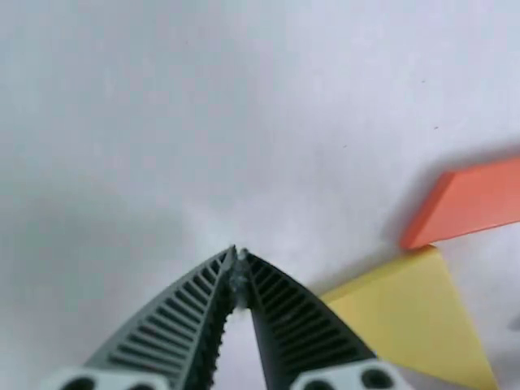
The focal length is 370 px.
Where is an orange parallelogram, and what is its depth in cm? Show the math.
Position in the image: (472, 202)
Opposite edges: (451, 169), (468, 233)
Size in pixels = sqrt((468 - 451)**2 + (233 - 169)**2) = 66 px
True size ~ 2.5 cm
Depth = focal length * true size / size in pixels = 370 * 2.5 / 66 = 14.0 cm
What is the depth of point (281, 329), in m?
0.10
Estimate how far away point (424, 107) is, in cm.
14.6
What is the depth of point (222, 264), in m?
0.12
